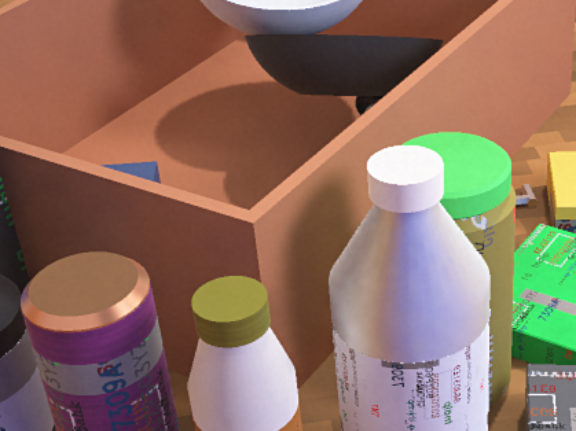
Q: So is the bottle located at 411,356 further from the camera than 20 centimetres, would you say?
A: yes
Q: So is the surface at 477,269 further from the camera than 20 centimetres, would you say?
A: yes
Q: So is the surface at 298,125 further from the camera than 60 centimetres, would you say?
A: yes
